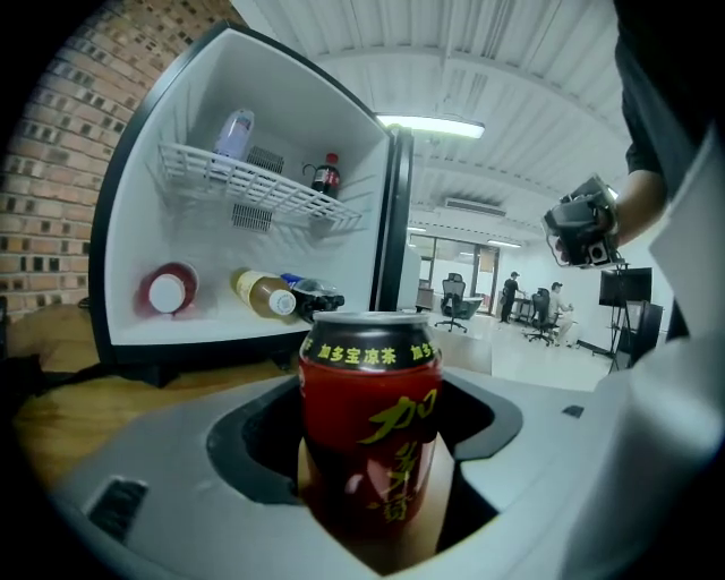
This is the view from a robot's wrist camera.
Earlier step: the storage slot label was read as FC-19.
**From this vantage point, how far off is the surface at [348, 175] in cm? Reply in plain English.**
That's 38.2 centimeters.

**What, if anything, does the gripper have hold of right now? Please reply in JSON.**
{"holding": "red drink can with a black band and yellow Chinese lettering"}

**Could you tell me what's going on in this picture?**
A gripper holds a red drink can in front of a small open fridge with several bottles inside, in an office-like room with people in the background.

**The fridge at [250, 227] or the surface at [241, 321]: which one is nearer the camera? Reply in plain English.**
Looks like the surface at [241, 321].

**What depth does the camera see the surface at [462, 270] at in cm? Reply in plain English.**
Its depth is about 447.0 centimeters.

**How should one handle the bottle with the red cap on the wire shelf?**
Grip its body gently, keeping it upright.

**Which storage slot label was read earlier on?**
The storage slot label was read as FC-19.

